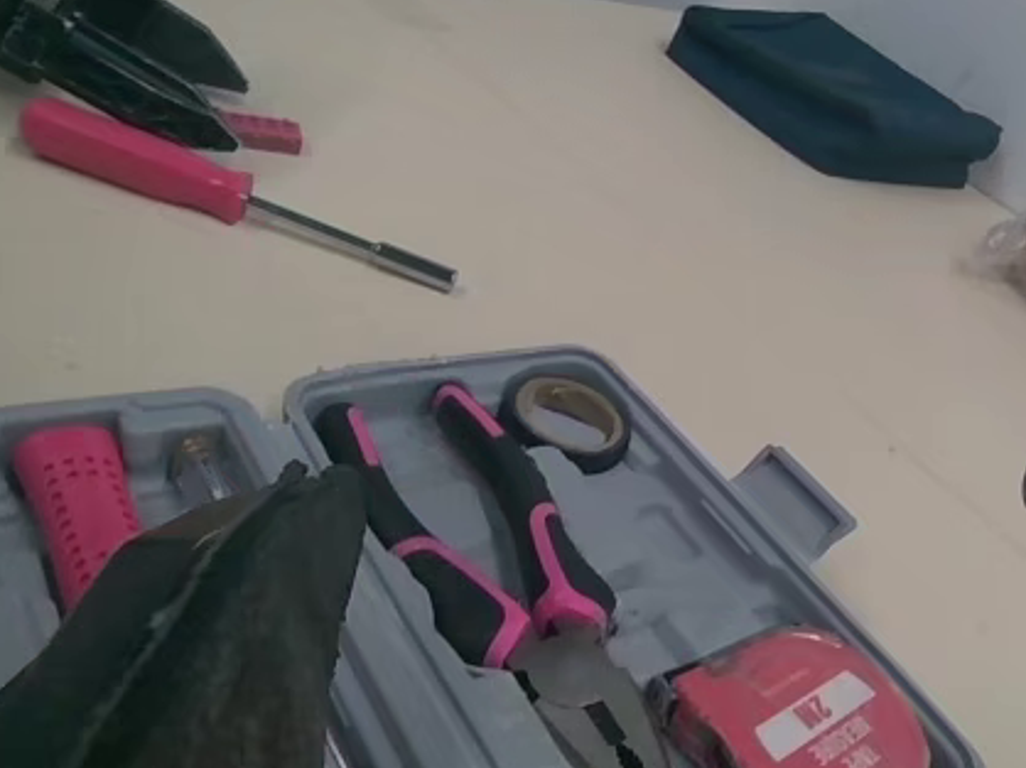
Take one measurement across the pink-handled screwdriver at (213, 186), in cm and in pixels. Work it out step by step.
Real size ~ 16.9 cm
Endpoints: (23, 119), (455, 273)
Size in the image = sqrt((455 - 23)**2 + (273 - 119)**2) = 459 px
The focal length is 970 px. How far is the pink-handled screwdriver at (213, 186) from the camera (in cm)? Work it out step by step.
Depth = focal length * real size / size in the image = 970 * 16.9 / 459 = 35.7 cm
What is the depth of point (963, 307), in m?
0.573
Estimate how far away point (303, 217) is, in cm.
38.4
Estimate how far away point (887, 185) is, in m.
0.715
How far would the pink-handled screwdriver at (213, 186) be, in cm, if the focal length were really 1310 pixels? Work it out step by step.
Depth = focal length * real size / size in the image = 1310 * 16.9 / 459 = 48.2 cm
